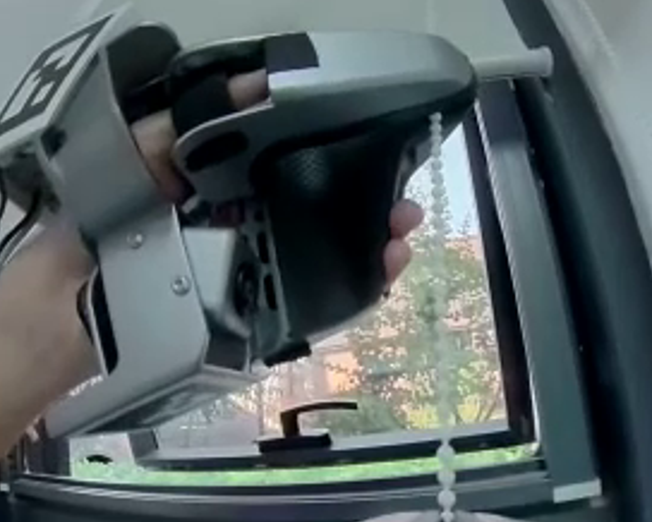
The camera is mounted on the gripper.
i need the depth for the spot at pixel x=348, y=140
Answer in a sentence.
The spot at pixel x=348, y=140 lies at roughly 13.8 centimeters from the camera.

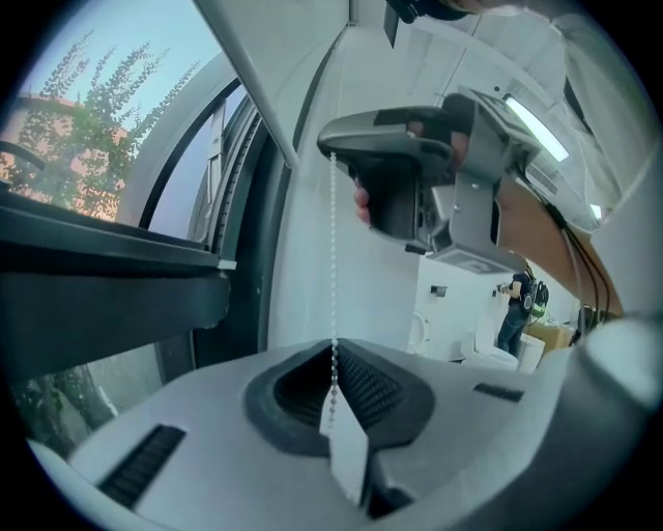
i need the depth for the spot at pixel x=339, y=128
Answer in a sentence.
The spot at pixel x=339, y=128 lies at roughly 10.0 centimeters from the camera.

